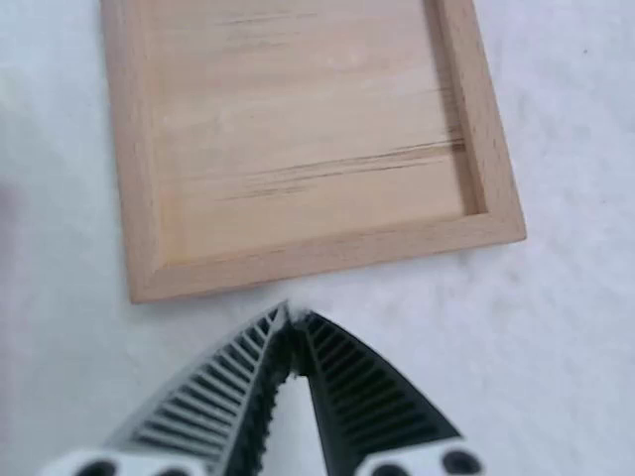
The depth of the point at 63,276 is 15 centimeters.
The real-world distance between the point at 517,213 and the point at 501,422 is approximately 6 centimeters.
The camera's distance to the point at 528,74 comes out to 15 centimeters.
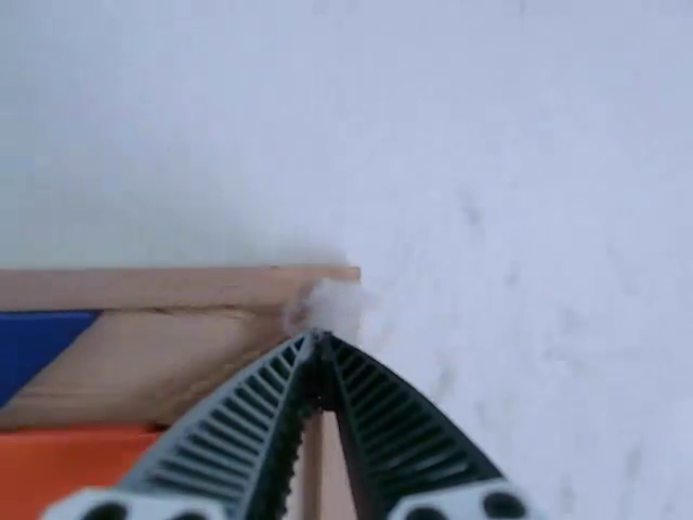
The depth of the point at 453,312 is 14 centimeters.
The real-world distance between the point at 100,291 and the point at 323,98 is approximately 8 centimeters.
The camera's distance to the point at 421,145 comes out to 14 centimeters.
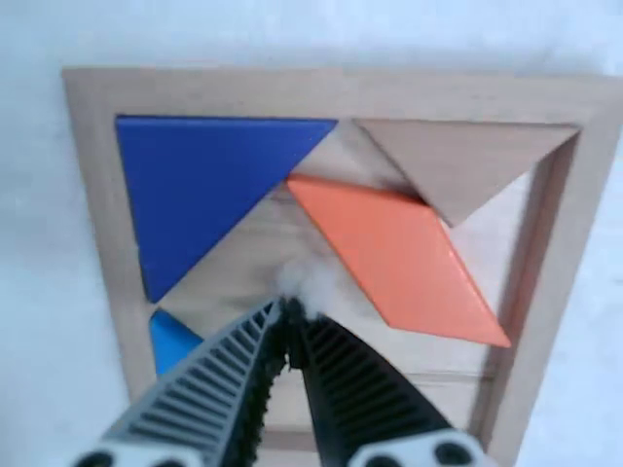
The depth of the point at 167,96 is 10 centimeters.
The real-world distance between the point at 117,143 and the point at 252,121 is approximately 3 centimeters.
The camera's distance to the point at 265,383 comes out to 10 centimeters.
